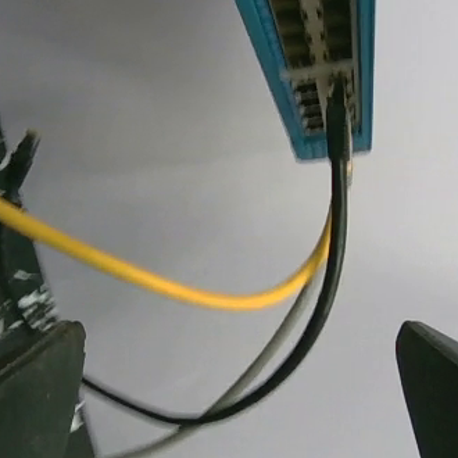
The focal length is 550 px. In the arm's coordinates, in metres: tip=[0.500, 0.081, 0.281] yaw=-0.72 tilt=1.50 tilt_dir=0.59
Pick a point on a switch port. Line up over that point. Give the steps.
Switch port: at (308, 104)
Where the gripper would land: left of the picture
Error right in the picture ~ 0.056 m
Error up in the picture ~ 0.124 m
Picture right, in the arm's axes = (cos(yaw), sin(yaw)) = (cos(-0.72), sin(-0.72)) = (0.752, -0.659)
Picture up, in the arm's axes = (-sin(yaw), cos(yaw)) = (0.659, 0.752)
Move = error right * picture right + error up * picture up = 0.056 * (0.752, -0.659) + 0.124 * (0.659, 0.752) = (0.124, 0.056) m
New position = tip + move = (0.500, 0.081) + (0.124, 0.056) = (0.624, 0.137) m
Length of the move = sqrt(0.124**2 + 0.056**2) = 0.136 m
Lined up already (within 0.02 m)? 0.136 >= 0.02, so no
